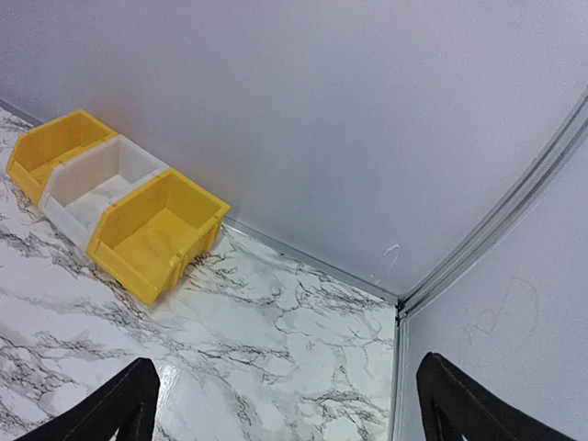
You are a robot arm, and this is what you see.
Which is farther out, the spot at pixel [458, 281] or the spot at pixel [99, 383]? the spot at pixel [458, 281]
What is the distance between the camera and the spot at pixel [486, 319]? No need to be exact. around 38 cm
what is distance of the spot at pixel [525, 295] to the camera
No need to be exact. around 33 cm
Please report the distance between the lens and the spot at pixel [469, 116]. No need to be exact. around 36 cm
Give me the depth of the spot at pixel [264, 401]. No need to be exact. around 35 cm
Give the depth of the spot at pixel [247, 14] relative to the camera. No need to be exact. around 36 cm
Measure the spot at pixel [99, 383] to the spot at pixel [264, 401], straight line. No need to be exact. around 20 cm
